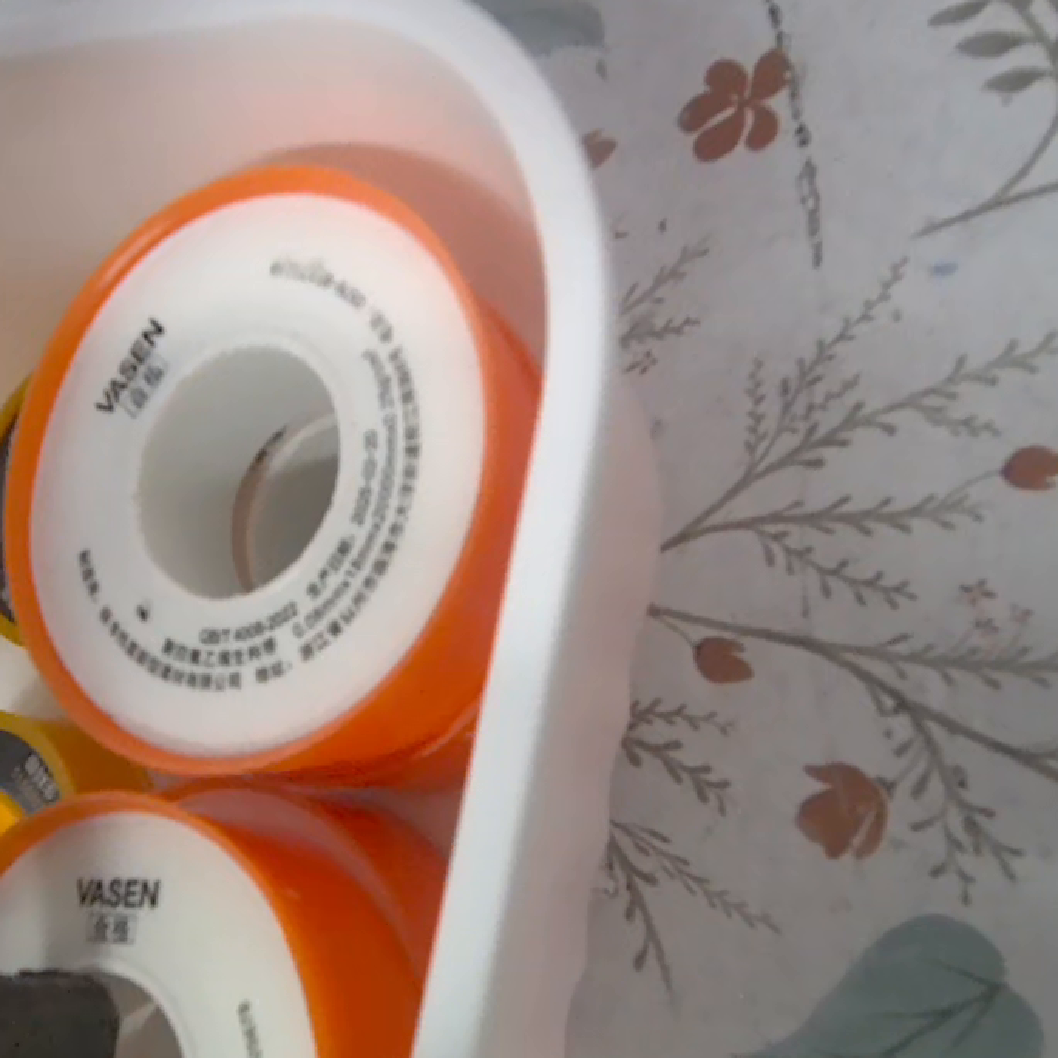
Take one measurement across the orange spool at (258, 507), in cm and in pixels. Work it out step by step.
True span ~ 7.1 cm
Edges: (210, 774), (321, 169)
Span in pixels = sqrt((321 - 210)**2 + (774 - 169)**2) = 615 px
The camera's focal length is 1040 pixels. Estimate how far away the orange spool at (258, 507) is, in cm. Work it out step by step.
Depth = focal length * true span / span in pixels = 1040 * 7.1 / 615 = 12.0 cm
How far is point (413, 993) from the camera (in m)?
0.122
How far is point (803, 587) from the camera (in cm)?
14.4
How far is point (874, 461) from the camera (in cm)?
14.2
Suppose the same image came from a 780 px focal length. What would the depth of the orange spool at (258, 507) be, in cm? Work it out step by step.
Depth = focal length * true span / span in pixels = 780 * 7.1 / 615 = 9.0 cm
